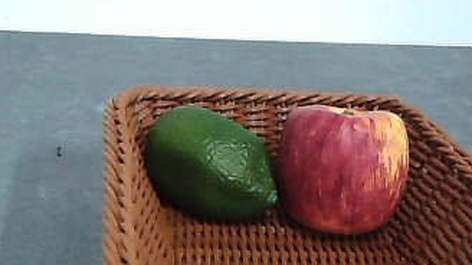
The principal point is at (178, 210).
<question>x, y, z in inches of the red apple relative to the camera (x right, y up, z backward)?</question>
<answer>(3.4, 0.9, -13.2)</answer>
